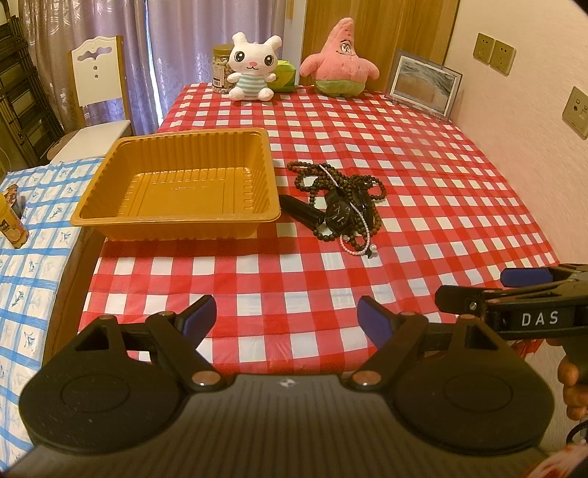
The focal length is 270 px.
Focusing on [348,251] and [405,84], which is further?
[405,84]

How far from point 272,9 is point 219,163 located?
1.372 meters

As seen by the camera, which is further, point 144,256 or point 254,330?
point 144,256

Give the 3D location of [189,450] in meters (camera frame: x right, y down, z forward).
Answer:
(-0.018, 0.040, 0.036)

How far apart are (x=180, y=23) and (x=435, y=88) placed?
4.693ft

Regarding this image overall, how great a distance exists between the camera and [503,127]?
0.535 meters

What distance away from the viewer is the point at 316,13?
61.3cm

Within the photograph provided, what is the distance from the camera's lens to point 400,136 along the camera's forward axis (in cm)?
61.5

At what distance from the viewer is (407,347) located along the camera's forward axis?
7.1 centimetres

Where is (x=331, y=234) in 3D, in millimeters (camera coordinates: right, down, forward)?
(63, 2, 380)

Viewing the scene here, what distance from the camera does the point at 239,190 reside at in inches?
16.94

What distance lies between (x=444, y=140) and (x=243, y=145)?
1.826 feet

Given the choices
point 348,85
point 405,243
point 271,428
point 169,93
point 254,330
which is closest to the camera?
point 271,428

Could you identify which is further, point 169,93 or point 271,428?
point 169,93

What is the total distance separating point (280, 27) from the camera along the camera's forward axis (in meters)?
1.261

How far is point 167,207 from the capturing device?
39.2 cm

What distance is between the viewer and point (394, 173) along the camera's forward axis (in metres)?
0.503

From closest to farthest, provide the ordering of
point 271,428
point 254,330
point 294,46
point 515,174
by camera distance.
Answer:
1. point 271,428
2. point 254,330
3. point 515,174
4. point 294,46

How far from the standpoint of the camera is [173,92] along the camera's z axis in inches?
59.21

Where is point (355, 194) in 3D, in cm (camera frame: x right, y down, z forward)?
(10.7, -6.0, 41.9)

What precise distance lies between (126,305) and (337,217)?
0.997ft

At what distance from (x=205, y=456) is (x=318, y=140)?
1.932 ft

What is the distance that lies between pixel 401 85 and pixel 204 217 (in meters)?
0.768
